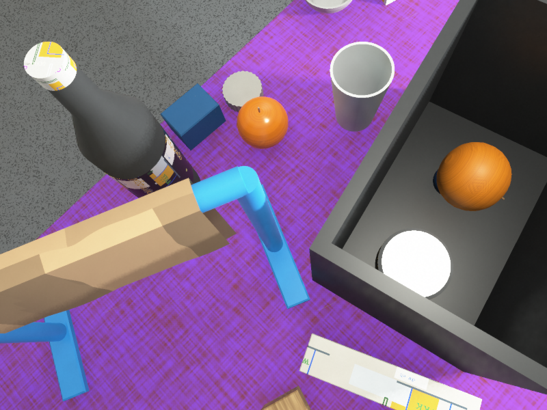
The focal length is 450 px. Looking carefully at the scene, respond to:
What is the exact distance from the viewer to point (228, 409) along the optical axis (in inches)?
20.64

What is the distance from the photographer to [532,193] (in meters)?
0.557

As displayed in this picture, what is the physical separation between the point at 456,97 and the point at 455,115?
0.037m

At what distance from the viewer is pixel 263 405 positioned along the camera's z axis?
522 millimetres

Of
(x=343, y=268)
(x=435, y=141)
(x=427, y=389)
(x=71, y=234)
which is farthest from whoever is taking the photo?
(x=435, y=141)

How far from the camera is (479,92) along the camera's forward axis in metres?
0.531

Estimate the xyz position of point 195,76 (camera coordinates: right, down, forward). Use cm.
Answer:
(-25.7, -42.4, 147.9)

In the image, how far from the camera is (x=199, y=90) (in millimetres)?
588

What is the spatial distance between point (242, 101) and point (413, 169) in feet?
0.806

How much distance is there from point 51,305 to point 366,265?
263mm

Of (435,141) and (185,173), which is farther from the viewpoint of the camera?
(435,141)

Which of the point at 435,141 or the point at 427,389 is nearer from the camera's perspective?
the point at 427,389

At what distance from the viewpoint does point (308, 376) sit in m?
0.526

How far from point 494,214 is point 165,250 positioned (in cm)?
41.0

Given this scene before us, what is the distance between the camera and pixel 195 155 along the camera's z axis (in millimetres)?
617

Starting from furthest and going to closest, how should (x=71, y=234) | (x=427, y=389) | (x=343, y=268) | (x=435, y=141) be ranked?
(x=435, y=141)
(x=427, y=389)
(x=343, y=268)
(x=71, y=234)

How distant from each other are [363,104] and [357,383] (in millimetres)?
310

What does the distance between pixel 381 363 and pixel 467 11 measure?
0.359m

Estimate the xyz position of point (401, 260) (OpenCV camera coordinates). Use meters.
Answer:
(0.147, 0.064, 0.515)

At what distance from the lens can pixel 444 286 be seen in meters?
0.503

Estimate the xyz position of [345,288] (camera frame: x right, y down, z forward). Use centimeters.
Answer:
(7.1, 8.3, 44.1)

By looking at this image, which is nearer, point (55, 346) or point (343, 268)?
point (343, 268)

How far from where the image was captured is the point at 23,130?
4.875 ft
